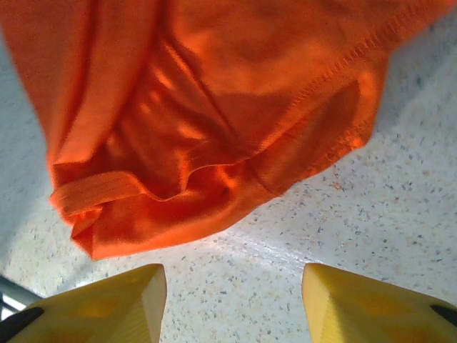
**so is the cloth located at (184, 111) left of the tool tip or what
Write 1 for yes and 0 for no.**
1

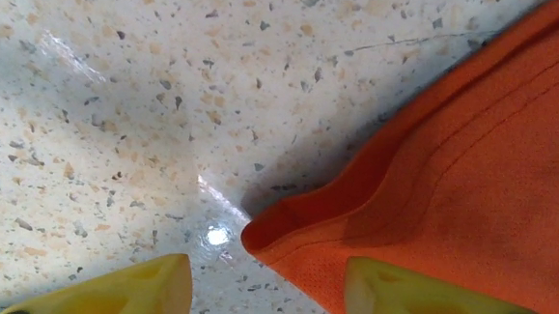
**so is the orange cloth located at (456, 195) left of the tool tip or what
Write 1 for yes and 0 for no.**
0

